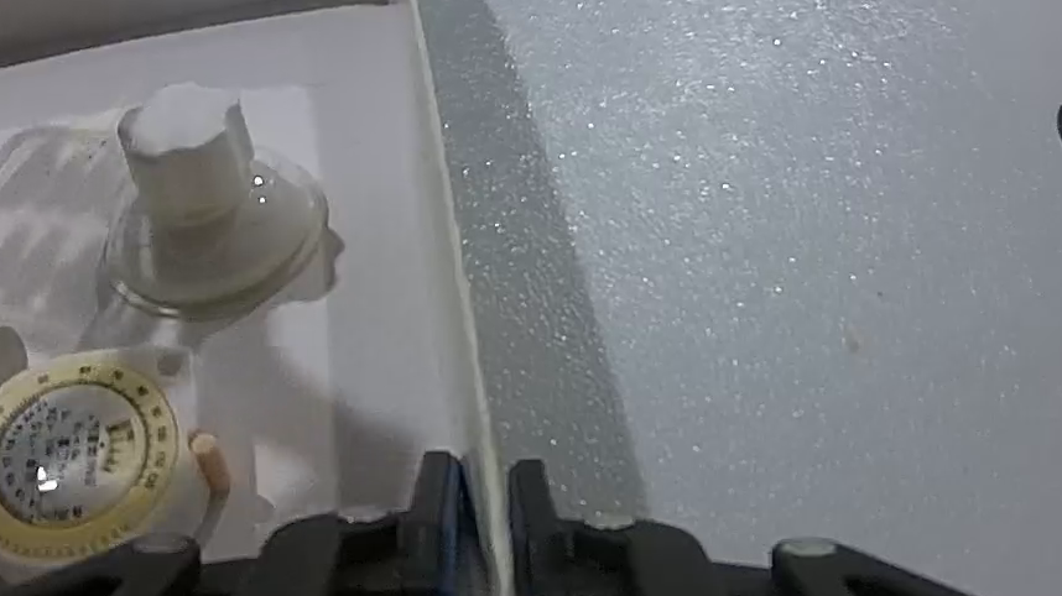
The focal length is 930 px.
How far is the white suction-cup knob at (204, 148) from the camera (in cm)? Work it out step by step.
Real size ≈ 2.7 cm
Edges: (131, 173), (249, 134)
Size in the image = √((249 - 131)² + (173 - 134)²) = 124 px
Distance = focal length × real size / size in the image = 930 × 2.7 / 124 = 20.2 cm
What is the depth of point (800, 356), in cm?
18.6
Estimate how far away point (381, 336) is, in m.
0.19
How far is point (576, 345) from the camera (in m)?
0.19
